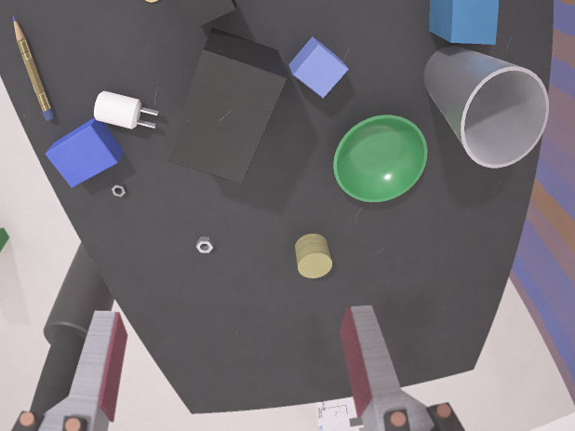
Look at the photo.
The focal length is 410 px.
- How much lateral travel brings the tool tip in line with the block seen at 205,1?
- Left: 0.017 m
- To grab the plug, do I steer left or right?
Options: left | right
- left
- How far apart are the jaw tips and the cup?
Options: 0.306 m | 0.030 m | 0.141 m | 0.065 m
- 0.306 m
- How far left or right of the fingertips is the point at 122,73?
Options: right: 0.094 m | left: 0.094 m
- left: 0.094 m
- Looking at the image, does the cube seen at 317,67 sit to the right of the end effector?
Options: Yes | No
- Yes
